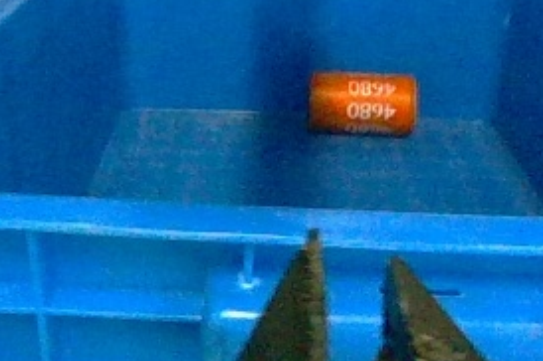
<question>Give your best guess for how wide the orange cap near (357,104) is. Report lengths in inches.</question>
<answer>Around 1.7 in, I'd say.</answer>
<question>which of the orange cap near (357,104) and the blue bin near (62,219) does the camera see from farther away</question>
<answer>My answer is the orange cap.</answer>
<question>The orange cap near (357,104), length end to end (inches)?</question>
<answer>3.0 in or so.</answer>
